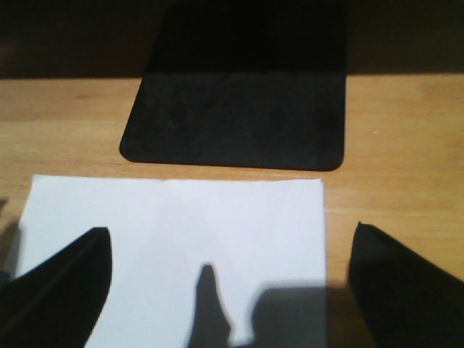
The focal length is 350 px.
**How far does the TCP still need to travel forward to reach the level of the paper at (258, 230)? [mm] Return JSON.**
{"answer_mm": 100}

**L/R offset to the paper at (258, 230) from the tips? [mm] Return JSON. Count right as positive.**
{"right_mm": 19}

